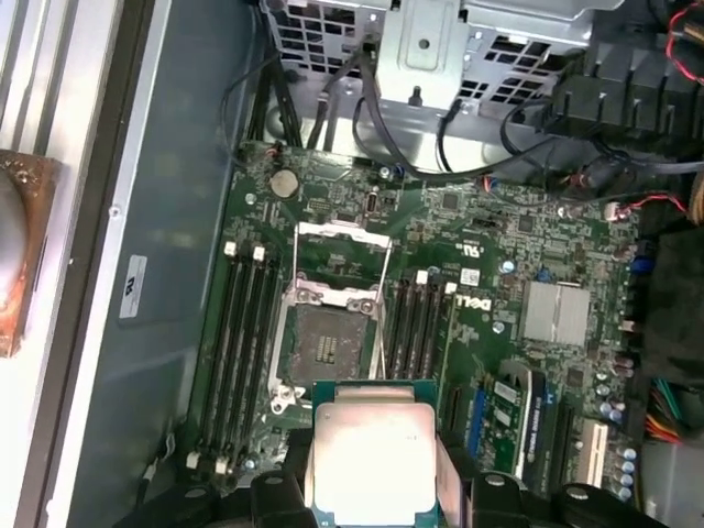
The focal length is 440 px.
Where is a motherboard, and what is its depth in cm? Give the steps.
Pixel: (355, 272)
Edges: (207, 314), (621, 326)
Size in pixels = sqrt((621 - 207)^2 + (326 - 314)^2) = 414 px
Real size: about 30.3 cm
Depth = focal length * real size / size in pixels = 440 * 30.3 / 414 = 32.2 cm
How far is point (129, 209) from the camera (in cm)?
17.3
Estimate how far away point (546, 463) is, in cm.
30.7
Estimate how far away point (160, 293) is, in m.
0.239
